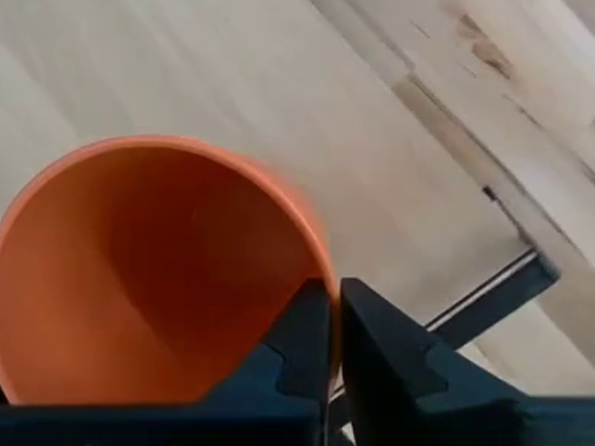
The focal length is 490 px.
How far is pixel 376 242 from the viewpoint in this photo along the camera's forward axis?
0.21m

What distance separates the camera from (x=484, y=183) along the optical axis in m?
0.34

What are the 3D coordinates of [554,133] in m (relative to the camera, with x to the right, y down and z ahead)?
(0.168, -0.059, 0.323)

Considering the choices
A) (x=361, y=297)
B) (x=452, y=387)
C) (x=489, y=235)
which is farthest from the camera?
(x=489, y=235)

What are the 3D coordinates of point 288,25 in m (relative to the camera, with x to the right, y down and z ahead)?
(-0.004, -0.083, 0.205)

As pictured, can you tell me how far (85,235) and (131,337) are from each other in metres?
0.03

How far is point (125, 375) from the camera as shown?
12.9 centimetres

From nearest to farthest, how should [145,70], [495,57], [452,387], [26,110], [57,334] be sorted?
[452,387] < [57,334] < [145,70] < [26,110] < [495,57]

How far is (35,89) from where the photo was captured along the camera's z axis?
0.800 feet

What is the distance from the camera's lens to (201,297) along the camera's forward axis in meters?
0.16

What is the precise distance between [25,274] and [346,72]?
0.14 metres

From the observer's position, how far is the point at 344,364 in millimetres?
94

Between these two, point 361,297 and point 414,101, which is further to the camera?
point 414,101

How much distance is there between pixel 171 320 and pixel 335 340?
73 mm

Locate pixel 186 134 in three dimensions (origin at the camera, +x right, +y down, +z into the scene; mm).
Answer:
(-52, -41, 228)

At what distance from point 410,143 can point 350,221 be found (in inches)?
1.62

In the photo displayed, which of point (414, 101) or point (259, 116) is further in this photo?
point (414, 101)

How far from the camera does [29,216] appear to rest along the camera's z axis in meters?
0.10

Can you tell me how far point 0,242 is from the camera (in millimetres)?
99

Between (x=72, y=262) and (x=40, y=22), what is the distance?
0.17 meters

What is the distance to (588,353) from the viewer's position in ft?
1.15
